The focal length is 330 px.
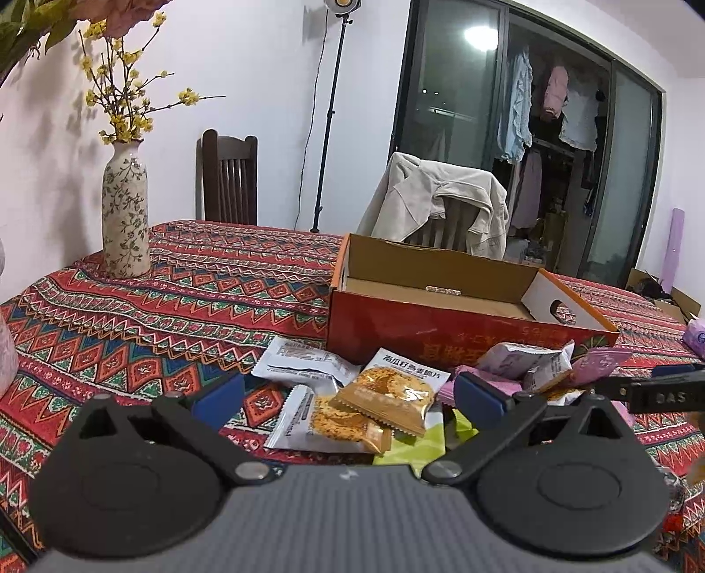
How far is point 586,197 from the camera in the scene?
300.5cm

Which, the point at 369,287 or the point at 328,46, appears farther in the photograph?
the point at 328,46

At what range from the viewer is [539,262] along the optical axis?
11.960 feet

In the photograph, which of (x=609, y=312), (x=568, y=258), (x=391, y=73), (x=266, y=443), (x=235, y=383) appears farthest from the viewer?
(x=568, y=258)

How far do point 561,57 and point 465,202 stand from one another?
2.307 m

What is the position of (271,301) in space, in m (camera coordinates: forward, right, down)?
(0.402, -0.097, 0.010)

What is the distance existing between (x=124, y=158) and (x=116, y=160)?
1.1 centimetres

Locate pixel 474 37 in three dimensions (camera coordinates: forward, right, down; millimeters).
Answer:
(1625, 853, -1749)

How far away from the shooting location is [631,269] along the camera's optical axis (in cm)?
209.0

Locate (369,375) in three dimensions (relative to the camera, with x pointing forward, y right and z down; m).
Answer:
(0.237, 0.014, 0.060)

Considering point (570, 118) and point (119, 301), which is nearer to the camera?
point (119, 301)

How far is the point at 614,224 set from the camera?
81.51 inches

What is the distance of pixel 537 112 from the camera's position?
7.547 feet

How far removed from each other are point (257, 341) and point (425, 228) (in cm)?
110.1

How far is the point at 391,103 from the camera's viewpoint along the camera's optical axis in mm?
1759

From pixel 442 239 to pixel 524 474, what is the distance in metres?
1.330

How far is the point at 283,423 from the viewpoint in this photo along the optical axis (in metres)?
0.218

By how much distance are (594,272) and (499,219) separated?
6.269 ft

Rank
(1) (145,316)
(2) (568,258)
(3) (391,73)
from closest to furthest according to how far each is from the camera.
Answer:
(1) (145,316)
(3) (391,73)
(2) (568,258)

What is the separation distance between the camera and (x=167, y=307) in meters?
0.345

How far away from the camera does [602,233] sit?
212.6 cm

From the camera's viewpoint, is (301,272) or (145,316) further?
(301,272)

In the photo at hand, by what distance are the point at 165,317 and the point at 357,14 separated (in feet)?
6.739
